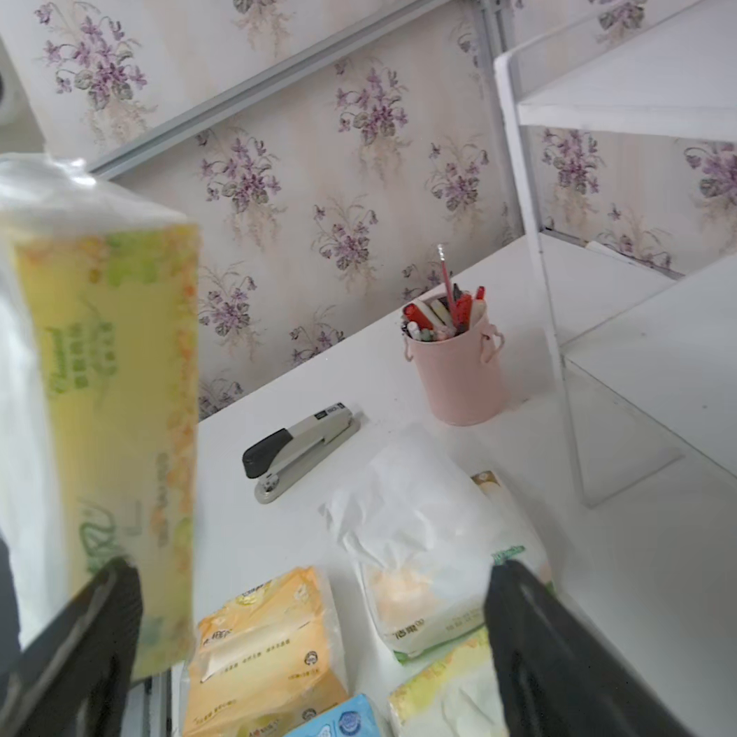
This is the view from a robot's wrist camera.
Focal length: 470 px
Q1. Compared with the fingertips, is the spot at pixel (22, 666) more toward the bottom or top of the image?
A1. bottom

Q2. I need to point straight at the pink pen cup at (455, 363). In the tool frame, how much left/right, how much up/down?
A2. 15.9 cm to the right, 18.1 cm down

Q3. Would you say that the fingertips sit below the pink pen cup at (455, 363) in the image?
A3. yes

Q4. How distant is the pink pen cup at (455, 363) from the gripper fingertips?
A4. 44.3 cm

